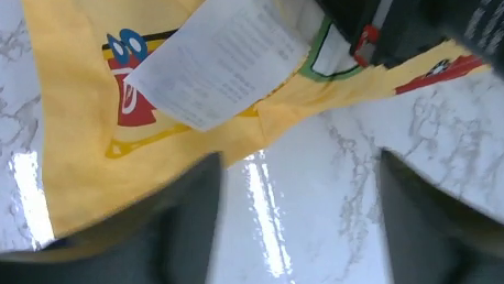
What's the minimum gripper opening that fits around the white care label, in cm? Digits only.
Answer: 5.1
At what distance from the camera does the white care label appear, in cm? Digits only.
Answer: 20.3
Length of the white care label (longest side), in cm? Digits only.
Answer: 7.8
